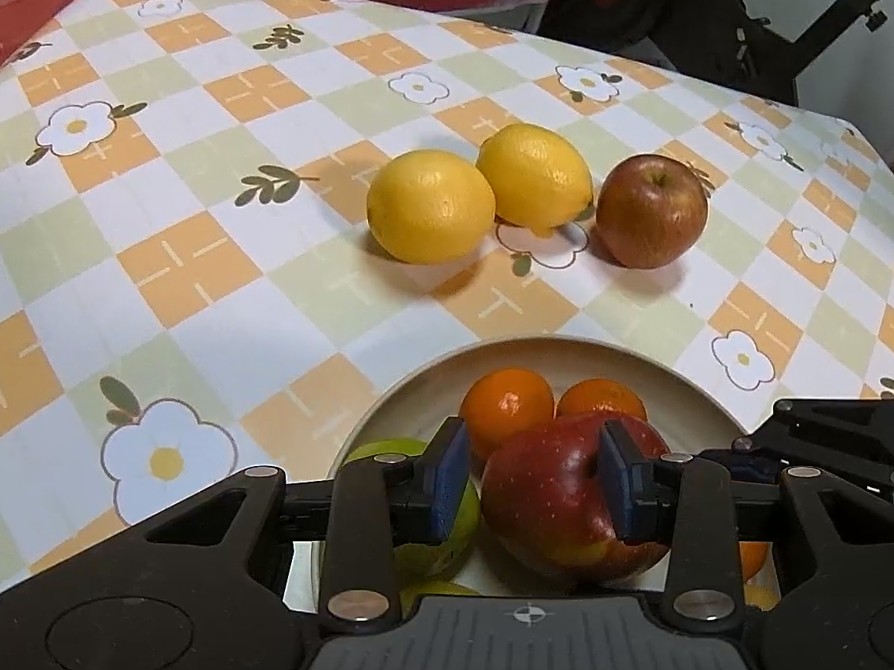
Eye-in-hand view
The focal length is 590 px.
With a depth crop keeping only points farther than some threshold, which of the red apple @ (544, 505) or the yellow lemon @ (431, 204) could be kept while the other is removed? The yellow lemon
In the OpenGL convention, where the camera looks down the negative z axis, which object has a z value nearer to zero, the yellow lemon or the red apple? The red apple
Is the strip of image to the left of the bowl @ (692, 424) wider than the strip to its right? Yes
